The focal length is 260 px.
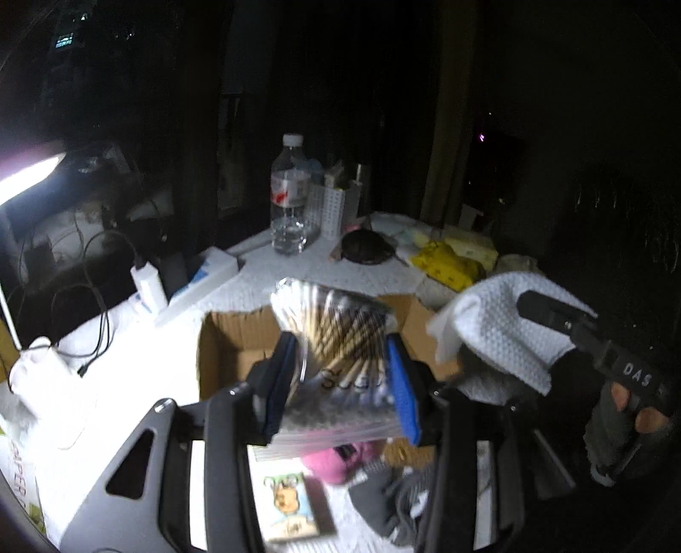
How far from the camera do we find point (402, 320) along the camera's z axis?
346 mm

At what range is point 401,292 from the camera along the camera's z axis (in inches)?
17.37

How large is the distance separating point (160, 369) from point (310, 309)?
259 millimetres

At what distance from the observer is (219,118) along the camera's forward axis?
0.378m

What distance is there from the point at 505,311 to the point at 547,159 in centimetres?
211.8

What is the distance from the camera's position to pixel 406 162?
0.907 m

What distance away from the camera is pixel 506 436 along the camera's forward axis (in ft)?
0.177

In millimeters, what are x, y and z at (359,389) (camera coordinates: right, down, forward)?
(10, 50, 106)

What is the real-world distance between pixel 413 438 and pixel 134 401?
0.990 ft

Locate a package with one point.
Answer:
(19,472)

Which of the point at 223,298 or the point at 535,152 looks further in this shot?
the point at 535,152

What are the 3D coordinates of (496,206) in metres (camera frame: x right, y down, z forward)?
(0.902, -0.386, 1.247)

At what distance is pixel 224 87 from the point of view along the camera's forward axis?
34.5cm

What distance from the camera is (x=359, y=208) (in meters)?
0.624

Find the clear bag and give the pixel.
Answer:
(341,366)

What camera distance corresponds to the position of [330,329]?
116mm

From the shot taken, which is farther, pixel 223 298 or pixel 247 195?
pixel 247 195

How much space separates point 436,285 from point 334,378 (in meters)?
0.410

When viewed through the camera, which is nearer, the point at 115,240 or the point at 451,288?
the point at 115,240
